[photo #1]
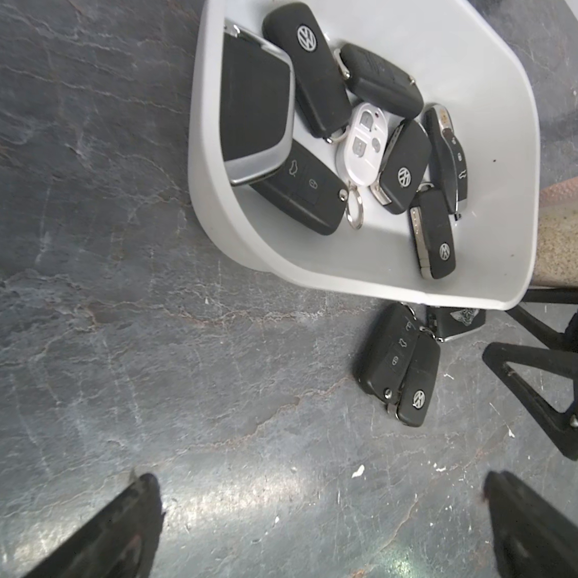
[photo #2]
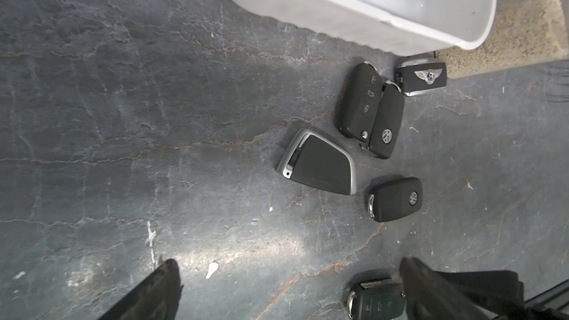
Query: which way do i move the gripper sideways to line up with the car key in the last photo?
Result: right
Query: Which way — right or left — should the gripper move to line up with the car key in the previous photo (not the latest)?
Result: right
